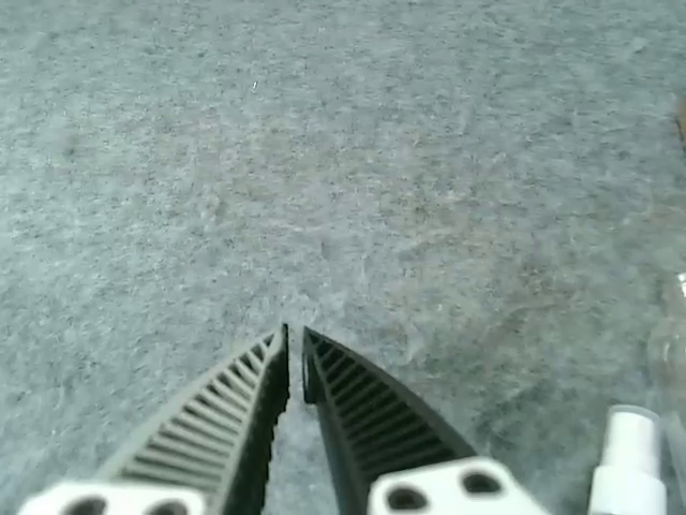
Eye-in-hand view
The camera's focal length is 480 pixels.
Query: does the point at (384, 466) sit further than 0.2 meters away from the lens
Write 1 for yes and 0 for no.
Result: 0
Query: Nearer to camera: the point at (421, 353), or the point at (389, 450)?
Result: the point at (389, 450)
Query: Find the real distance, not the image one, between the point at (311, 446) and the point at (392, 334). No need to be exact.
Result: 0.05 meters
Query: Please report the distance between the lens and the point at (392, 334). No need to be exact.
Result: 0.20 meters
Query: Now find how far the point at (27, 474) is from the point at (384, 466). No need to be exact.
Result: 0.17 meters
Query: Estimate depth: the point at (311, 446). No need to be exact.
Result: 0.18 meters
Query: How far into the scene is the point at (672, 363), counting from the camera? No need to be exact.
Result: 0.18 meters
